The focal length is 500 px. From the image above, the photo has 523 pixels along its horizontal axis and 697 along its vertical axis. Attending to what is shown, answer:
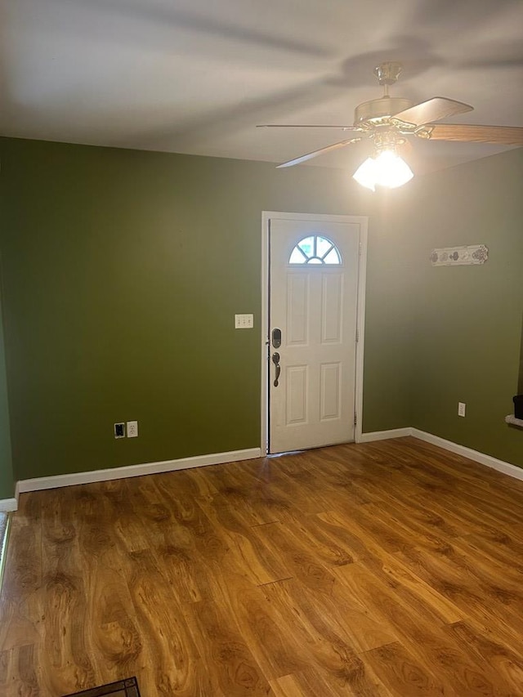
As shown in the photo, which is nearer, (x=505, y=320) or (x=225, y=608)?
(x=225, y=608)

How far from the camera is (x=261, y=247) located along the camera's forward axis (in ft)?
13.3

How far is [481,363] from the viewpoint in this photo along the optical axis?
4.02m

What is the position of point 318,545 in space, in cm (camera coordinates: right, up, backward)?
(32, -112, -283)

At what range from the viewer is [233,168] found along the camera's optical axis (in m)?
3.88

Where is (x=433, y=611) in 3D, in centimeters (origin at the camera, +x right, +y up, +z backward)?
(79, -120, -227)

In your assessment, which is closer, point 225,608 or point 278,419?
point 225,608

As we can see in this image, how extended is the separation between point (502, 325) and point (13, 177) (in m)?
3.67

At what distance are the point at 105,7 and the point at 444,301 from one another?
11.3ft

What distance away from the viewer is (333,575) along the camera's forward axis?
8.36 ft

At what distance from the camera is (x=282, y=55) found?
2078 mm

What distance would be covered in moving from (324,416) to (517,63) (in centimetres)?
301

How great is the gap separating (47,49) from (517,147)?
3129 millimetres

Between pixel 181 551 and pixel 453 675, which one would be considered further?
pixel 181 551

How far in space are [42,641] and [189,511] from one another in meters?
1.26

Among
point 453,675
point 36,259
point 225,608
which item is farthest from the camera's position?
point 36,259

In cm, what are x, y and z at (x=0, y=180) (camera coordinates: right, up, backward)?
(-172, 111, -327)

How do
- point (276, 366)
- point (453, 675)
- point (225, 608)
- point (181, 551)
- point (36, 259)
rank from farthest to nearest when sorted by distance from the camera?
point (276, 366) → point (36, 259) → point (181, 551) → point (225, 608) → point (453, 675)

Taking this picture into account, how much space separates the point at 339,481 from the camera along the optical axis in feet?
12.3

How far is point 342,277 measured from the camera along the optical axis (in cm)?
437

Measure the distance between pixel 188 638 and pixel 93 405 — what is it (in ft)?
6.53

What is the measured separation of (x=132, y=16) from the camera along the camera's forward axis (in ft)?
5.81

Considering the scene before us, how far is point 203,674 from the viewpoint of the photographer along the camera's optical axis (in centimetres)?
192
